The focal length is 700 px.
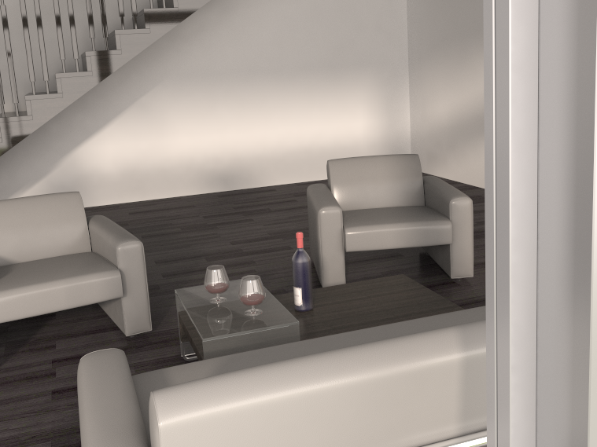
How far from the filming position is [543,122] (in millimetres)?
1129

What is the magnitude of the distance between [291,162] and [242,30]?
1585mm

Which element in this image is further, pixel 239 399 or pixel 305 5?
pixel 305 5

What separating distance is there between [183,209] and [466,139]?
9.96 ft

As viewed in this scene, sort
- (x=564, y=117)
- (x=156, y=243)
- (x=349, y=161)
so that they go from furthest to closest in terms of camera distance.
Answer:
(x=156, y=243)
(x=349, y=161)
(x=564, y=117)

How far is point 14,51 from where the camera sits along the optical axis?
688cm

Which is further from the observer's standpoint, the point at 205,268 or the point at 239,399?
the point at 205,268

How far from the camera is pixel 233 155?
25.7 feet

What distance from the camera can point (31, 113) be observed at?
6.12 m

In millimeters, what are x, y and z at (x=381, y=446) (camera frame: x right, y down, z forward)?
(203, 547, 1733)

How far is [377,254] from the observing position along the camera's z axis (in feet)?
16.5

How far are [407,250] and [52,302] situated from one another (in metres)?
2.61

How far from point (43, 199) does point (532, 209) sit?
3.41 m

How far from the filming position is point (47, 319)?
409 centimetres

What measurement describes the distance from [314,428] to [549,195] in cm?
80

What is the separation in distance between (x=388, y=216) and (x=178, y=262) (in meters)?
1.67

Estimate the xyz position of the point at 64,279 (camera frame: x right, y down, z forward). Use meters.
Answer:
(-1.14, 0.27, 3.42)

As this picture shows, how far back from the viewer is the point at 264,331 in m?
2.82

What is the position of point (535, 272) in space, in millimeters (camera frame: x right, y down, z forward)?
(405, 83, 1197)

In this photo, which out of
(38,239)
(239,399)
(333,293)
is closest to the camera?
(239,399)

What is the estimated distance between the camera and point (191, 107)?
756 centimetres

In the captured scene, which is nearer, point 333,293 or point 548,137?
point 548,137

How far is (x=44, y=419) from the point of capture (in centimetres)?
291
